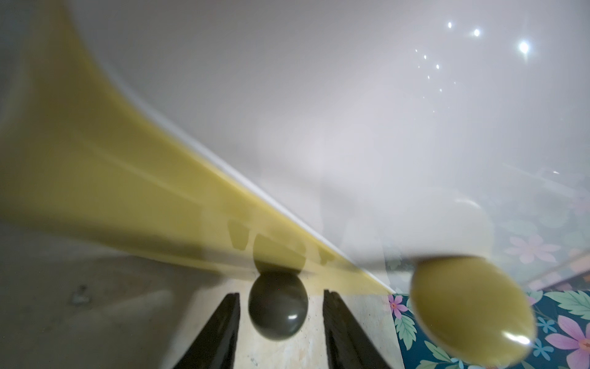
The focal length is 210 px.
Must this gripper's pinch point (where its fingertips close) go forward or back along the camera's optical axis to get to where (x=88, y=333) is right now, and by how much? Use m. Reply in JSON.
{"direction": "back", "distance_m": 0.026}

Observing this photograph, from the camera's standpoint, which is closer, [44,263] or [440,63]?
[440,63]

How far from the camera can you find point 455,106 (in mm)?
37

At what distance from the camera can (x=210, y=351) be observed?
0.220 feet

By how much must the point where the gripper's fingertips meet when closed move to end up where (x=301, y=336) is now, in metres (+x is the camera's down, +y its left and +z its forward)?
(0.068, -0.014, 0.078)

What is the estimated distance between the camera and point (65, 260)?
0.227ft

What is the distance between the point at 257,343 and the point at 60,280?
107 mm

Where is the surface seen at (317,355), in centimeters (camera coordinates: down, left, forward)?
(14.4, -2.9, 18.6)

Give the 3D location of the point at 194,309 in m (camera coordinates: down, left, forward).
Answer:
(0.057, 0.045, 0.102)

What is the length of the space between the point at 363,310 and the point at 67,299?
0.36 meters

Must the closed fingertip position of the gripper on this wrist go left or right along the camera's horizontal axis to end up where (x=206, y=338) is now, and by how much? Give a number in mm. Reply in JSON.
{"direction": "left", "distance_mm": 27}

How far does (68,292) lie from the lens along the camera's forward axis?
0.07m

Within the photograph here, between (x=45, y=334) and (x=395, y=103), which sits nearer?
(x=395, y=103)

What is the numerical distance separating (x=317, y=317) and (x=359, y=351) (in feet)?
0.52

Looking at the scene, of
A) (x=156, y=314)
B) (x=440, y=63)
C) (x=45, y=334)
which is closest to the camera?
(x=440, y=63)

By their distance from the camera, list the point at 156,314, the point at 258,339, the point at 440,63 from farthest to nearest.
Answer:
the point at 258,339, the point at 156,314, the point at 440,63

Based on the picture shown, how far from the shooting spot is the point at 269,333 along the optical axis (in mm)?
87

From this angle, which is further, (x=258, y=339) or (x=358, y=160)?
(x=258, y=339)

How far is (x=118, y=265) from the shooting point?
8.1 cm

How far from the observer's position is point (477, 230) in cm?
6.3

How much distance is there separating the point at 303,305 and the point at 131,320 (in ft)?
0.23

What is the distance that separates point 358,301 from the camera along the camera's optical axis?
1.065ft

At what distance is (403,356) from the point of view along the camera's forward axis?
1.853 ft

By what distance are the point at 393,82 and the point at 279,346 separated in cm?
16.8

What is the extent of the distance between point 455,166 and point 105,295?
115 mm

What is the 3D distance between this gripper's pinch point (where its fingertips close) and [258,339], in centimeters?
5.9

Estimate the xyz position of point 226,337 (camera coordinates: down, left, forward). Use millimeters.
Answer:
(54, 22, 78)
